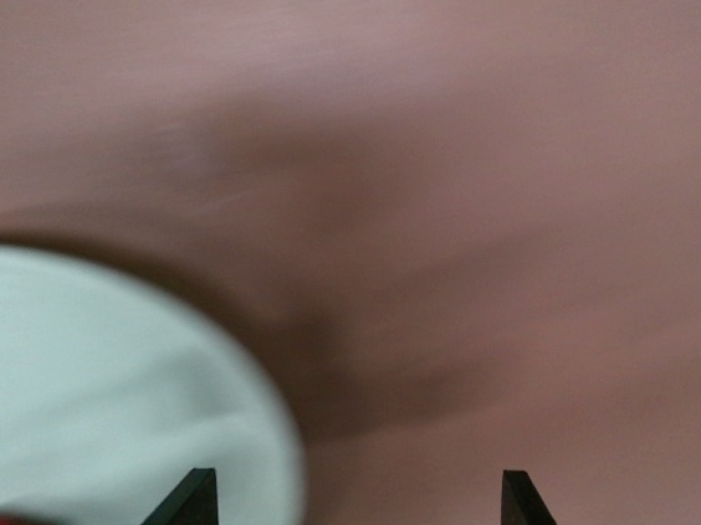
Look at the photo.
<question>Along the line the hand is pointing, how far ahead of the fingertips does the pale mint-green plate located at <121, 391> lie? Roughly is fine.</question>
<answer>~2 cm</answer>
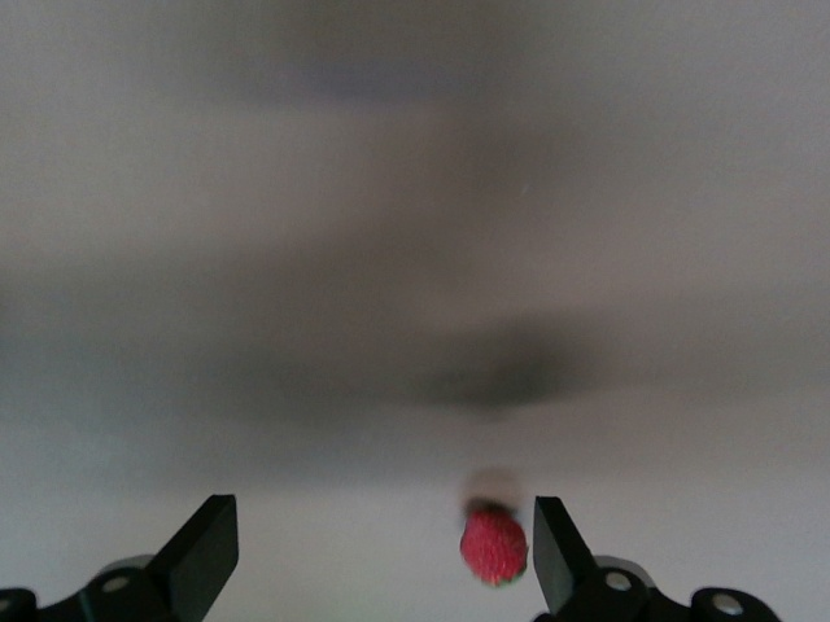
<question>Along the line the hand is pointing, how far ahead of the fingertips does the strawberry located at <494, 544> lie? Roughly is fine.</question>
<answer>~5 cm</answer>
